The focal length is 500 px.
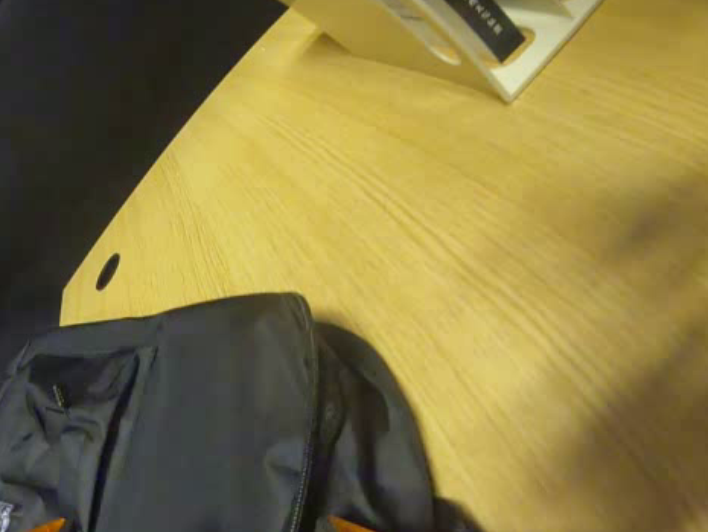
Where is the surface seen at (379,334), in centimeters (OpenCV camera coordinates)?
(1.5, 4.1, 26.5)

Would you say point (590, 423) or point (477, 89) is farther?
point (477, 89)

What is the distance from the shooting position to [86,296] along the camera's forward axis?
24.47 inches

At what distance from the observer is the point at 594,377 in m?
0.187

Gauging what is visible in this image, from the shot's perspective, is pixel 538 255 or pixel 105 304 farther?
pixel 105 304

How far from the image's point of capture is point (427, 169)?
30.7 centimetres

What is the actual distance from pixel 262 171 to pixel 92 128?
33.6 cm

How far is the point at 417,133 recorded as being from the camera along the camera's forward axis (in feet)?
1.082

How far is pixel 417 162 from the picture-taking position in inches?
12.48

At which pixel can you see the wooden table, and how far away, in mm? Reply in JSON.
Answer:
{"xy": [577, 278], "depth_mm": 214}

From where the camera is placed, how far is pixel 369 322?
274mm

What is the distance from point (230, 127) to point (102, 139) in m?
0.221

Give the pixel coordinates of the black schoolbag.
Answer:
[197,491]

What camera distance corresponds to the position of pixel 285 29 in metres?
0.593

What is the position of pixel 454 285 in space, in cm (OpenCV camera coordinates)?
(5.4, 1.0, 25.5)

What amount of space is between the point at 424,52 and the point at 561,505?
29.6 cm

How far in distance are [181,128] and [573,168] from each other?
0.589 meters

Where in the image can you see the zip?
(306, 502)

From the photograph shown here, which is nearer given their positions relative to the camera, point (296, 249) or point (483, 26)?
point (483, 26)

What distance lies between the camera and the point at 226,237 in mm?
428
